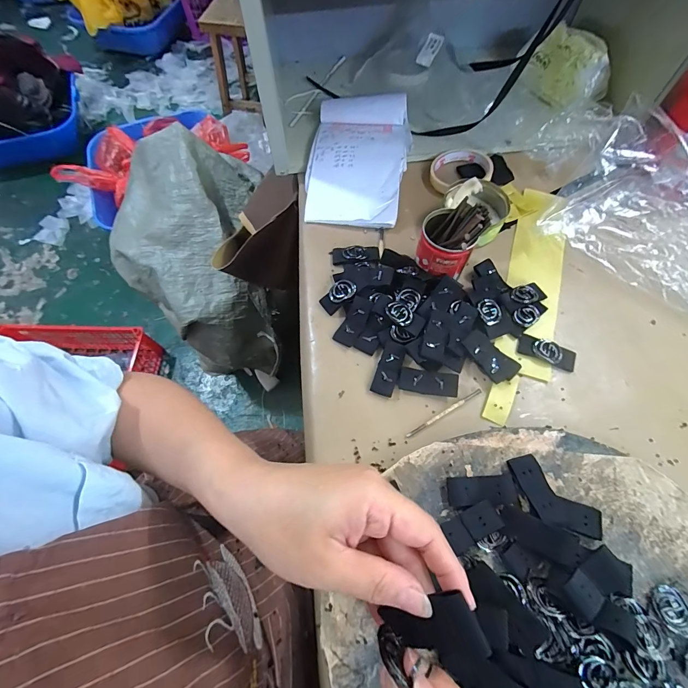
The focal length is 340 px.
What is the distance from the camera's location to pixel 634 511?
0.32 metres

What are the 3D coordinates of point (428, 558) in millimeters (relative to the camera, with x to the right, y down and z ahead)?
(44, 112, 177)

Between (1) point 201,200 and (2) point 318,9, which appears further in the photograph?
(1) point 201,200

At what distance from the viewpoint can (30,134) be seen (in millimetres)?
1621

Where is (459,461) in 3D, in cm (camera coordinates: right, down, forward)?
(11.3, 11.5, 33.2)

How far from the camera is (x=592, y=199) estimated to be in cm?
47.3

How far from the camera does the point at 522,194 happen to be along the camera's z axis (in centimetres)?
50.3

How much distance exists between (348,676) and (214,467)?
21.2cm

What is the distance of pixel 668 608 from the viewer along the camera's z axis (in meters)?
0.28

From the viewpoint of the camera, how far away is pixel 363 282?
41.3 cm

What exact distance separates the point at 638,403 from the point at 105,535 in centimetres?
49.8

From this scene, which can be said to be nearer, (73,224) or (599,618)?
(599,618)

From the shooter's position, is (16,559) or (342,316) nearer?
(16,559)

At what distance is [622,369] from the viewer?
39.1 cm

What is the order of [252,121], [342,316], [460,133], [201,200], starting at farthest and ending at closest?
[252,121], [201,200], [460,133], [342,316]

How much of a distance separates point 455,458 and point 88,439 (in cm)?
30.6

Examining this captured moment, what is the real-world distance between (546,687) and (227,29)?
1.92 metres

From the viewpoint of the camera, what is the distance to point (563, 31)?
54.3 cm

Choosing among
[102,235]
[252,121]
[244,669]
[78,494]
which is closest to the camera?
[78,494]

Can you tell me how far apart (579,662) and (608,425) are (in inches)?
8.46

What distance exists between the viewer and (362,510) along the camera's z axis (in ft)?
0.56

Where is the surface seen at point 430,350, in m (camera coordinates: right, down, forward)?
(0.096, 0.007, 0.378)

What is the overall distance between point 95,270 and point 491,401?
1593mm
